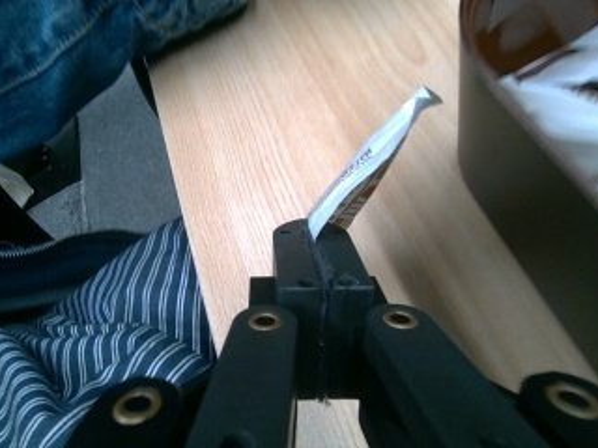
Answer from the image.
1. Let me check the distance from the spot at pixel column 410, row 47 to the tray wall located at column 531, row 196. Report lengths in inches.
4.2 inches
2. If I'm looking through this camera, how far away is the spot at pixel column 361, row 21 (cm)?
19.8 centimetres
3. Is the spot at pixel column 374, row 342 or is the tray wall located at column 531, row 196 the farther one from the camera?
the tray wall located at column 531, row 196
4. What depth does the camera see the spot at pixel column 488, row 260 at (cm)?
13.7 centimetres
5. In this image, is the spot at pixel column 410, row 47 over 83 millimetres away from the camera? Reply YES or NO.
YES
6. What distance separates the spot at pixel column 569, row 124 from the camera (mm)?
101 millimetres
